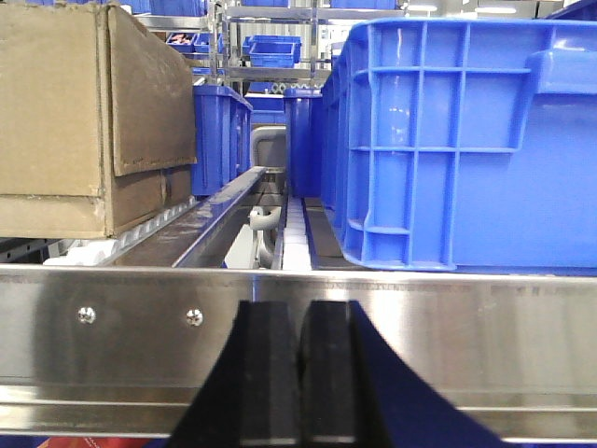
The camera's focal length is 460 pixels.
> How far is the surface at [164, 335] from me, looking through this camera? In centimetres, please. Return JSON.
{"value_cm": 25.5}
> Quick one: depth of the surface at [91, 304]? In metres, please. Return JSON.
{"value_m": 0.253}
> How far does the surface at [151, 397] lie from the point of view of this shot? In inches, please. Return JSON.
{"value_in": 10.2}
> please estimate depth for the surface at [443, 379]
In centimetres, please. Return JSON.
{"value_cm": 25.7}
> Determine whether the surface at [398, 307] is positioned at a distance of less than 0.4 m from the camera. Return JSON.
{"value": true}
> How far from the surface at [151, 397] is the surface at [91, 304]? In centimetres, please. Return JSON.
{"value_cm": 6.1}
